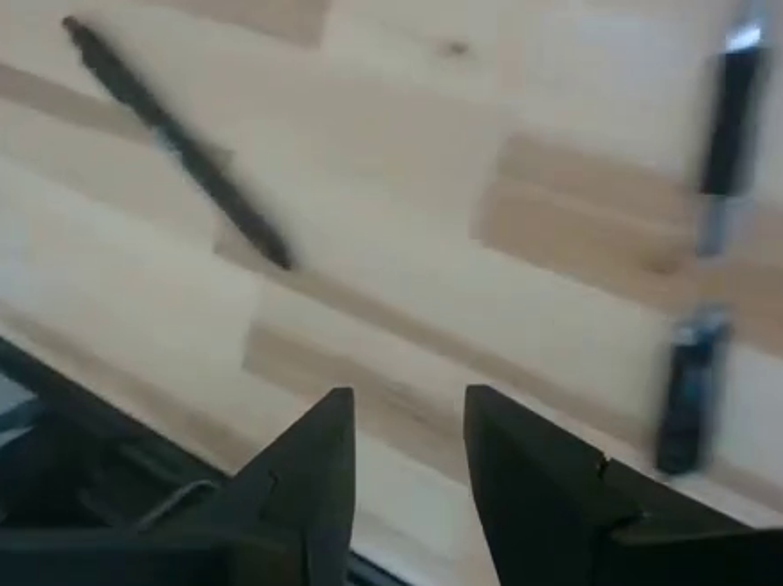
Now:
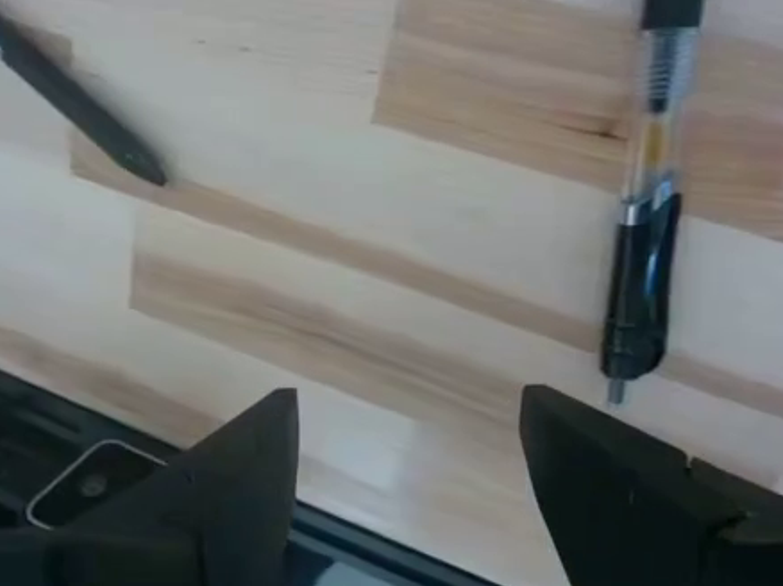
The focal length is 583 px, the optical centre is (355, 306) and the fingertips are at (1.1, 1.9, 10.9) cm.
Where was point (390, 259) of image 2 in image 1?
[475, 352]
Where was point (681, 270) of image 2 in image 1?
[727, 389]
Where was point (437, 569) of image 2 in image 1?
out of view
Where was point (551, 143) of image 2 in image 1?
[617, 272]
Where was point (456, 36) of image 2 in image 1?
[545, 180]
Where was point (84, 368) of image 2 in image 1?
[192, 416]
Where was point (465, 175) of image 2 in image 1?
[544, 290]
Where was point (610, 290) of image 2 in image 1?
[666, 400]
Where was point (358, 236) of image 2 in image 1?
[449, 330]
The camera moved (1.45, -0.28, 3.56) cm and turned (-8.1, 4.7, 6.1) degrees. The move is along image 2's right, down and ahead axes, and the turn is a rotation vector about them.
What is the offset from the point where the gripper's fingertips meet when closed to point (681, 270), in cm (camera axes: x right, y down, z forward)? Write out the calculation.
In image 1: (727, 389)
Lens distortion: small, but the point shifts too little to triangulate reliably
Depth ≈ 15.0 cm
Right of the camera = (x − centre x) × depth ÷ focal length = (681 − 355) × 15.0 ÷ 583 = 8.4 cm
Down from the camera = (y − centre y) × depth ÷ focal length = (270 − 306) × 15.0 ÷ 583 = -0.9 cm
Offset = (right, down, depth) − fingertips = (8.4, -0.9, 15.0) − (1.1, 1.9, 10.9) = (7.3, -2.8, 4.1) cm
Between the fingers? no
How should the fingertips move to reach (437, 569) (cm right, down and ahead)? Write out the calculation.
In image 1: out of view, so can't triangulate
Depth ≈ 21.5 cm
Right of the camera = (x − centre x) × depth ÷ focal length = (437 − 355) × 21.5 ÷ 583 = 3.0 cm
Down from the camera = (y − centre y) × depth ÷ focal length = (569 − 306) × 21.5 ÷ 583 = 9.7 cm
Offset = (right, down, depth) − fingertips = (3.0, 9.7, 21.5) − (1.1, 1.9, 10.9) = (1.9, 7.8, 10.6) cm
Between the fingers? no
